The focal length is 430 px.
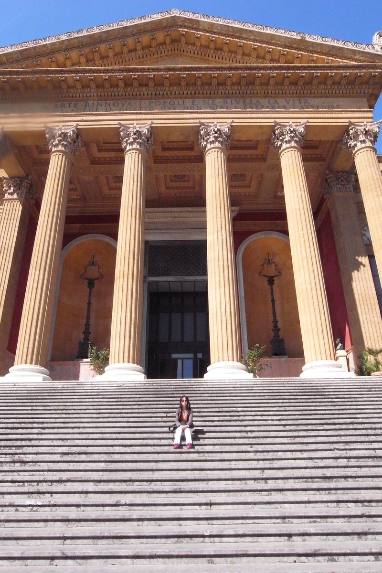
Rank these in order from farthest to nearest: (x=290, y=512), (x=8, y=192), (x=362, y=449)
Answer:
1. (x=8, y=192)
2. (x=362, y=449)
3. (x=290, y=512)

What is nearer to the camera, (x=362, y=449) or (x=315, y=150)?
(x=362, y=449)

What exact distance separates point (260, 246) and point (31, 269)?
13.2 metres

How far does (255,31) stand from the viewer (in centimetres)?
1816

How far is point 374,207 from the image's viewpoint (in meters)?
16.3

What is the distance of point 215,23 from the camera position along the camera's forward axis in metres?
18.5

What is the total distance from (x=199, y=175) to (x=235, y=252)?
4.46 metres

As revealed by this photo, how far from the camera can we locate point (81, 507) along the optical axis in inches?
255

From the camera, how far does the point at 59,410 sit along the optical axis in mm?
10188

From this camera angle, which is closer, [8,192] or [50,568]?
[50,568]

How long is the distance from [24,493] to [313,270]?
1139 centimetres

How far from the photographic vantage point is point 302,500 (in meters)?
6.50

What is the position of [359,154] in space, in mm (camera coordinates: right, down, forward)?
(6803, -5336, 17375)

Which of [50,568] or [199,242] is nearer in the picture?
[50,568]

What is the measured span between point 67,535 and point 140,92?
55.6 ft

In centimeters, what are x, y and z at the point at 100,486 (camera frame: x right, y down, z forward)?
(-147, 327, 704)

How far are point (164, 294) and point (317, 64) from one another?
525 inches

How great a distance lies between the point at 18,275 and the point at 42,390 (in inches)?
358

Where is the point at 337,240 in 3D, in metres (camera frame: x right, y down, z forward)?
(6.64, -2.07, 19.50)

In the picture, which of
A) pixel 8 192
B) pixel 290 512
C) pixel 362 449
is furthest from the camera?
pixel 8 192

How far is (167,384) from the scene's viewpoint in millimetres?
12531

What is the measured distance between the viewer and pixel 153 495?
6852 mm

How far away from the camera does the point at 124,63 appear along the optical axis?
19031 millimetres
